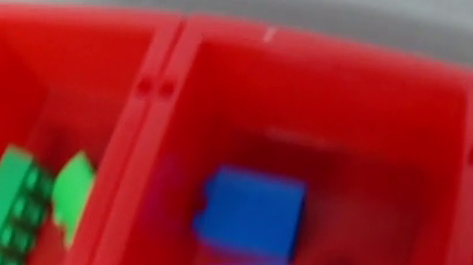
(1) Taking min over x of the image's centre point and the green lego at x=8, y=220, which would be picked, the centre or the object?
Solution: the object
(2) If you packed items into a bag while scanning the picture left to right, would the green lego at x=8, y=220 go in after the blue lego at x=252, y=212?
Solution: no
